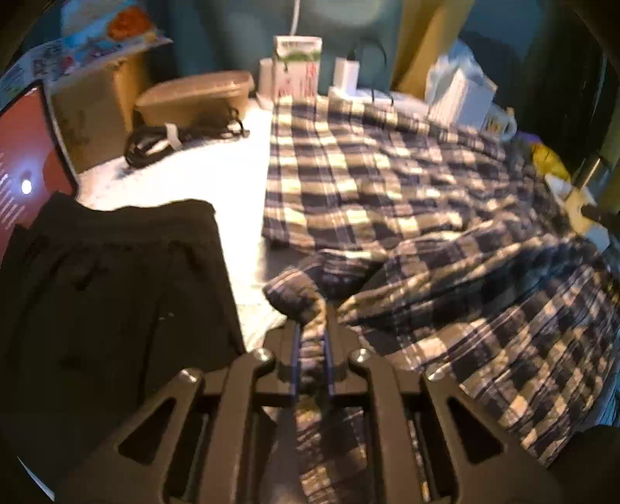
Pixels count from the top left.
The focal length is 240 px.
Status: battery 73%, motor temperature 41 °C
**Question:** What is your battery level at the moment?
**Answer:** It's at 73%.

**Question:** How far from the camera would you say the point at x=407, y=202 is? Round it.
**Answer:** 20 cm

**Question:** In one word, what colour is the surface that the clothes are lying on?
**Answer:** White

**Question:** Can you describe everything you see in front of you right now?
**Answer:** My gripper is holding part of a dark blue and cream plaid cloth that is spread over a white surface, with a black garment lying to the left. Behind them are a cardboard box, a lidded plastic container, a bundled black cable, a carton and some white plugs or adapters. Part of a screen shows at the left edge, and there is more clutter at the back right.

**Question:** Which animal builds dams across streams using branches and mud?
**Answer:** The beaver.

